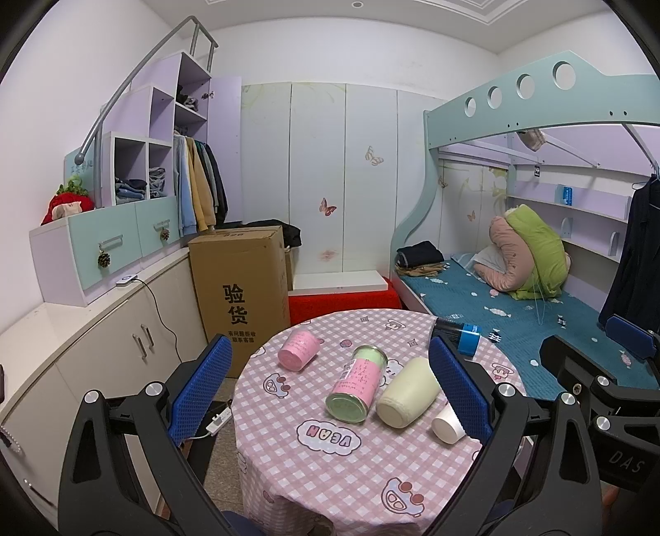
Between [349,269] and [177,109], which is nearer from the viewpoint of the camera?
[177,109]

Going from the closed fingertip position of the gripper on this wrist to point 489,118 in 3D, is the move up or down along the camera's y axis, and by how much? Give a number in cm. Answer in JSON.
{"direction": "up", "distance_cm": 78.0}

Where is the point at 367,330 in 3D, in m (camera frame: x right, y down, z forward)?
(0.091, 0.162, 0.613)

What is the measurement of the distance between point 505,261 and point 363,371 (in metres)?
1.52

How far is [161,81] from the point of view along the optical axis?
904mm

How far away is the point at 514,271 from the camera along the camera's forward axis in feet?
4.24

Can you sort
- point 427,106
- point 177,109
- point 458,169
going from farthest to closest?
point 458,169 → point 427,106 → point 177,109

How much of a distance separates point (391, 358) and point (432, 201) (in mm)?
1651

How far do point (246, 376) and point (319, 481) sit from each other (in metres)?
0.27

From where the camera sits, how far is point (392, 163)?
176.5 cm

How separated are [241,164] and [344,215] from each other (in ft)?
2.81

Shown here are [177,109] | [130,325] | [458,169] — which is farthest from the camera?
[458,169]

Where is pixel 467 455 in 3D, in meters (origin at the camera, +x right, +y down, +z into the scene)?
(0.198, 0.277, 0.248)

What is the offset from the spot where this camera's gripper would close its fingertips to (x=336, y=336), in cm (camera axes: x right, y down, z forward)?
(1.4, 13.7, 46.5)

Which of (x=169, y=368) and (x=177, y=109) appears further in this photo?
(x=177, y=109)

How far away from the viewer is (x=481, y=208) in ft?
6.23

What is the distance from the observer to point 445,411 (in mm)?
294

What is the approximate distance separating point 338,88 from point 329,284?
4.812 ft

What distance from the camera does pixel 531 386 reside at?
2.025ft

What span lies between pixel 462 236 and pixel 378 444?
204.1 cm

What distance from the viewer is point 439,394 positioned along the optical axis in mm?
383

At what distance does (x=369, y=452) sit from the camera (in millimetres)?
286

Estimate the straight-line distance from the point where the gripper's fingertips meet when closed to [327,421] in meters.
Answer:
0.31

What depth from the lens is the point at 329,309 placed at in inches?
62.96

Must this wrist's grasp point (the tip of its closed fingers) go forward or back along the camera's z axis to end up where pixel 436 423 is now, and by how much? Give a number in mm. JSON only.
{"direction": "forward", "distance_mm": 162}

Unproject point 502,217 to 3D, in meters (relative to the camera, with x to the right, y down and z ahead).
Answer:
(1.244, -0.347, 1.512)

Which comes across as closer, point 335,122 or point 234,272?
point 234,272
